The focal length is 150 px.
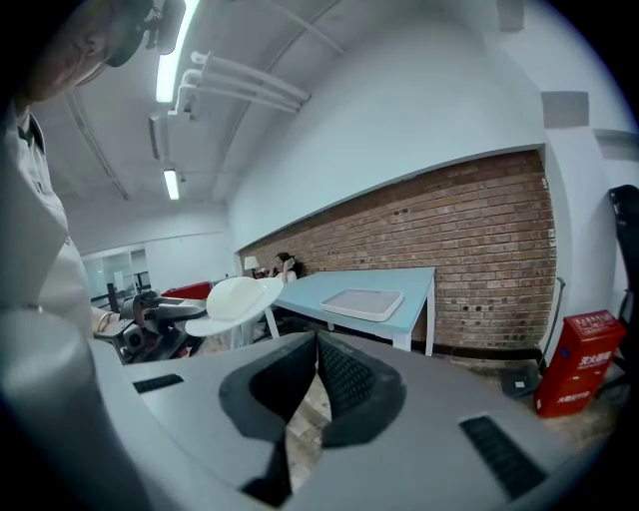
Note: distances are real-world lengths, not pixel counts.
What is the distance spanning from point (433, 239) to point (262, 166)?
2677mm

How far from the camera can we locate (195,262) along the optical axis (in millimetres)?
3535

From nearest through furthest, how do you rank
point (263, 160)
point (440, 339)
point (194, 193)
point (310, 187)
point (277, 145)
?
point (440, 339) < point (310, 187) < point (277, 145) < point (263, 160) < point (194, 193)

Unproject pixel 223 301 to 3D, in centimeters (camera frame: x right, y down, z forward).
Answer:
(-13.0, 6.2, 17.9)

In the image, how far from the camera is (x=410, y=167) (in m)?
0.853

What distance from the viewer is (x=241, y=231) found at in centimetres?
344.5

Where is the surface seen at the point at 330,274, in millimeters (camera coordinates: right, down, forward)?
(118, 185, 1487)

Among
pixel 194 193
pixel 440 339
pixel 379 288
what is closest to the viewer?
pixel 379 288

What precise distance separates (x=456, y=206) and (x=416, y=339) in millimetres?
1118

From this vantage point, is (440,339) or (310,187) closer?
(440,339)

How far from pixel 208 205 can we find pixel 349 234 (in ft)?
15.140

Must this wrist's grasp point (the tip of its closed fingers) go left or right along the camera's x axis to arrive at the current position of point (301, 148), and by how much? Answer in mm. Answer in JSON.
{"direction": "left", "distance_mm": 209}

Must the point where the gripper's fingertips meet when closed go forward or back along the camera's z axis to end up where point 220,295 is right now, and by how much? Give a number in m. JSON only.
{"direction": "forward", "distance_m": 0.078}

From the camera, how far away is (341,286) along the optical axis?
99.8 cm

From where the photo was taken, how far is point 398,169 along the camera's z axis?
35.97 inches

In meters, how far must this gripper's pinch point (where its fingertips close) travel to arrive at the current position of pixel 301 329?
2.046

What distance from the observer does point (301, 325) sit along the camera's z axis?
2.027 m

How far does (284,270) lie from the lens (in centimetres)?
182.8

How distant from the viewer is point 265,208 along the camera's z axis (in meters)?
2.370

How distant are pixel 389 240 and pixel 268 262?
7.844 ft

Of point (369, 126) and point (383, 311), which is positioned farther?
point (369, 126)

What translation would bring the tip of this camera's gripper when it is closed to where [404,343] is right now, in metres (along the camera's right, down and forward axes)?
(0.291, 0.237, 0.313)

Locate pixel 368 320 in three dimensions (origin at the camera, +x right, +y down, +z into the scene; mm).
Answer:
(178, 231, 502)

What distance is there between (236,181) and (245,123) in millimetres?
1813

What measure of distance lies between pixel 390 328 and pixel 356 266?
1.040m

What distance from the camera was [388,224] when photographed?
1.172m

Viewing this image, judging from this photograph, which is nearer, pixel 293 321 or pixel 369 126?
pixel 369 126
